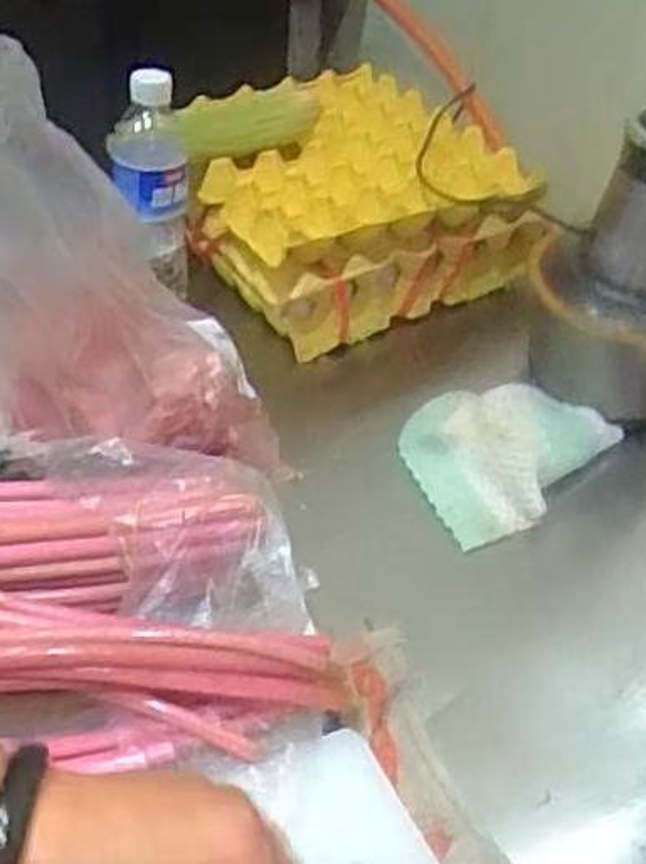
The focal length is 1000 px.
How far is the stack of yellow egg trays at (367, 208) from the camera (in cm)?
97.9
